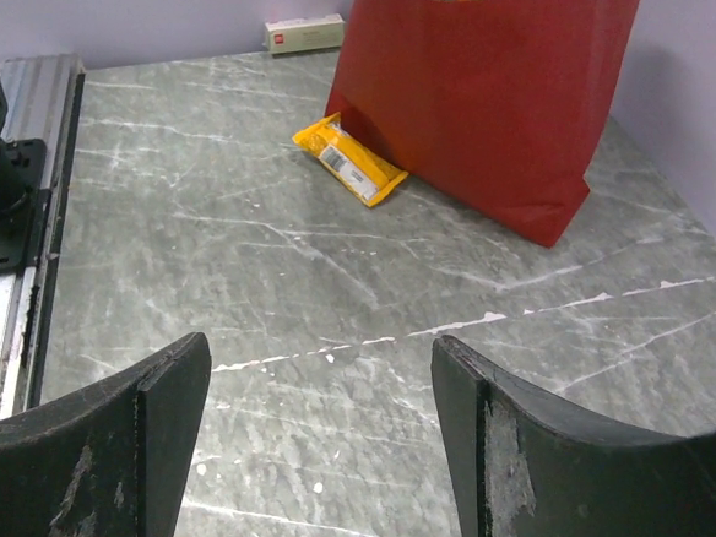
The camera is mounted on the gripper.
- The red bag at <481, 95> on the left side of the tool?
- no
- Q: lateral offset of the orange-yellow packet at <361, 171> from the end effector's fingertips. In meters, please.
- 0.03 meters to the right
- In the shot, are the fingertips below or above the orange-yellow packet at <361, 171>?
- below
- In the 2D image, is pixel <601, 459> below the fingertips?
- yes
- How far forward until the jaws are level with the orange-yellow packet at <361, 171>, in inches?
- about 14 inches
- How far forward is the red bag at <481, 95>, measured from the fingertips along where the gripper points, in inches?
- about 12 inches
